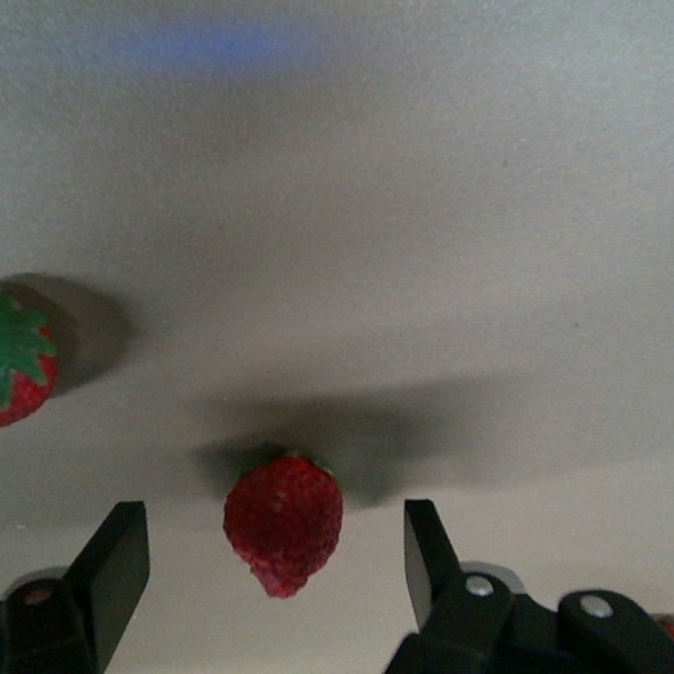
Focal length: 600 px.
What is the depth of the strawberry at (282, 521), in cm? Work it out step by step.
Actual size ≈ 3.1 cm
Opposite edges: (239, 556), (335, 481)
Size in pixels = √((335 - 239)² + (556 - 481)²) = 122 px
Depth = focal length · actual size / size in pixels = 600 · 3.1 / 122 = 15.2 cm
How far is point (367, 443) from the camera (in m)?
0.164
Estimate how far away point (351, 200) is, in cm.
13.0
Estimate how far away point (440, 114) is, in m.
0.121
